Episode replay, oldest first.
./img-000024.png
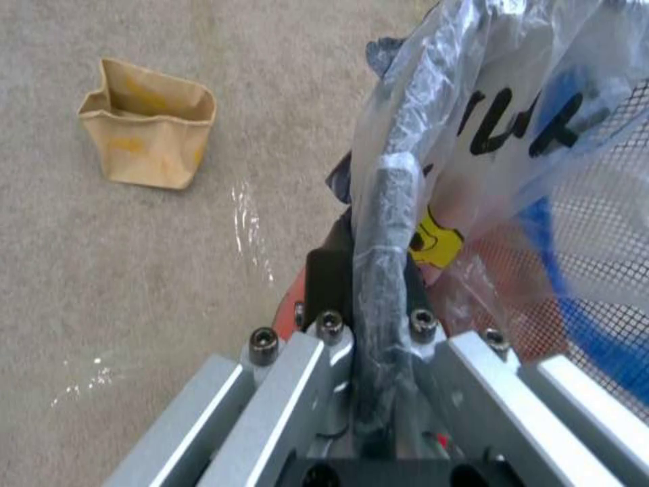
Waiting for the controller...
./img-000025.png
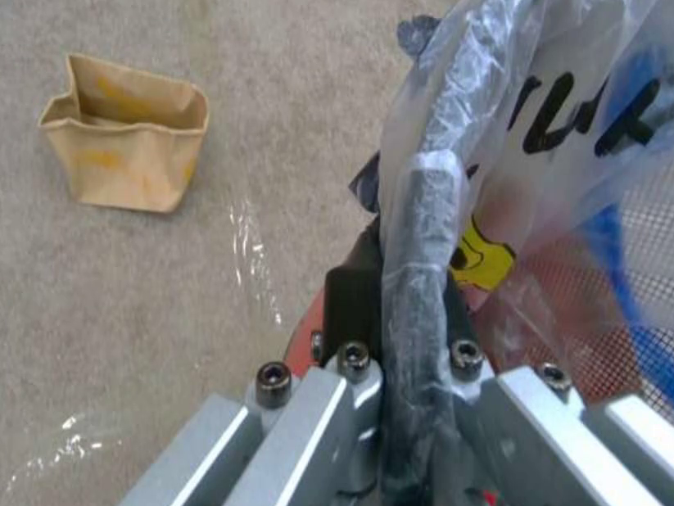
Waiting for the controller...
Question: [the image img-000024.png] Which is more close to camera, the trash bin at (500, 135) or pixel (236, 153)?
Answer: Closer: the trash bin at (500, 135)

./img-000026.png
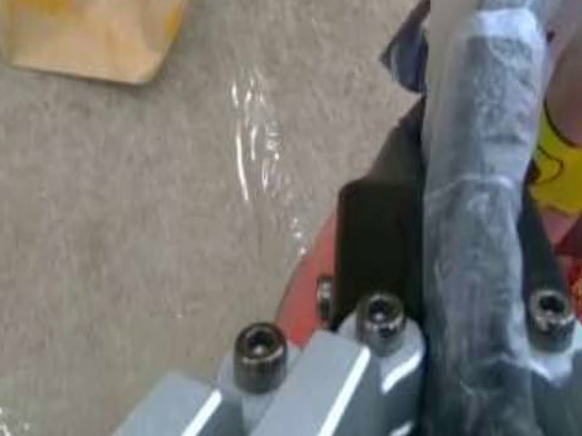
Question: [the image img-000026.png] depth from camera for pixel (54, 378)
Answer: Approximately 440 mm.

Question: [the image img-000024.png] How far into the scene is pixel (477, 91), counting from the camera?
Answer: I'd estimate 135 mm.

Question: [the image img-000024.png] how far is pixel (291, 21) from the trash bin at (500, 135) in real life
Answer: I'd say 659 mm.

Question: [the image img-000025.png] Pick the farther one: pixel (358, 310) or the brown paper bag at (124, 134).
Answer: I think the brown paper bag at (124, 134).

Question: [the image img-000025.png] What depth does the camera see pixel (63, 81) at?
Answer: The camera is 528 mm from pixel (63, 81).

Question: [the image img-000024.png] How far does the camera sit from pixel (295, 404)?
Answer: Somewhere near 74 mm.

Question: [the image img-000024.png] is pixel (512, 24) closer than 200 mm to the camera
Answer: Yes

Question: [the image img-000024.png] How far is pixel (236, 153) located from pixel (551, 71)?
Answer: roughly 488 mm

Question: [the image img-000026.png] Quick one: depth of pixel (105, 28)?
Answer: The camera is 491 mm from pixel (105, 28).

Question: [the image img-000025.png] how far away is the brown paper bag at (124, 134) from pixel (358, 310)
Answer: approx 451 mm

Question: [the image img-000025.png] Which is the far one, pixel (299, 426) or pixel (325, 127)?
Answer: Pixel (325, 127) is further.

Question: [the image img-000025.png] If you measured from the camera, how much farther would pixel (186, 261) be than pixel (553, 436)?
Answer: Roughly 418 mm.

